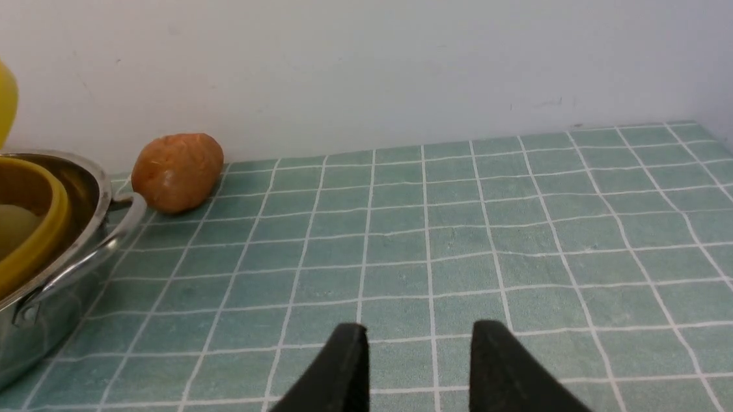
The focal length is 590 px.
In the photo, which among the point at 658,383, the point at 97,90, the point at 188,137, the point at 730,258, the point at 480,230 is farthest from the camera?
the point at 97,90

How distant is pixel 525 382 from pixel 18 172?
477 mm

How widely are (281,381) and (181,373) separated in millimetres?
65

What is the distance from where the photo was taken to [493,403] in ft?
0.305

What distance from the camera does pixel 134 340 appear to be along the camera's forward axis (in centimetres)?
39.7

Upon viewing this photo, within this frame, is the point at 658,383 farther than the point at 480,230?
No

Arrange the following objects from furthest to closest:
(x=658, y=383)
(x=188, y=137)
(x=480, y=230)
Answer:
(x=188, y=137)
(x=480, y=230)
(x=658, y=383)

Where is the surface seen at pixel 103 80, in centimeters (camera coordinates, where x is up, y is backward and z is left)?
(12.0, -58.0, 24.9)

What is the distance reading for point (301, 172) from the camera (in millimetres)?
581

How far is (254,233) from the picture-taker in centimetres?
49.3

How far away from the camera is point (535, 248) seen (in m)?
0.423

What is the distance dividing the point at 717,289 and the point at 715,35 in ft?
0.905

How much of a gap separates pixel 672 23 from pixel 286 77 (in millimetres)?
355

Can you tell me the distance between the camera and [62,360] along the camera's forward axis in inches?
15.30

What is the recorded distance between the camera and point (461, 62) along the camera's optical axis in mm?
548

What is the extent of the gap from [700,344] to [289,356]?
23.8cm

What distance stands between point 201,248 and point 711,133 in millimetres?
496

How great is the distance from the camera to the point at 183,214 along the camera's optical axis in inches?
21.10

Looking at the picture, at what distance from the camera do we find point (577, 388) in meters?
0.310

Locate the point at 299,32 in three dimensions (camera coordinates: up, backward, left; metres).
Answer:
(0.157, -0.542, 0.060)

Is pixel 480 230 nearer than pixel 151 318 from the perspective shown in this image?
No

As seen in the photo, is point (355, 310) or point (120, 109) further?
point (120, 109)

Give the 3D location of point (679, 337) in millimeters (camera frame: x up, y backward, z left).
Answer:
(-76, -331, -179)
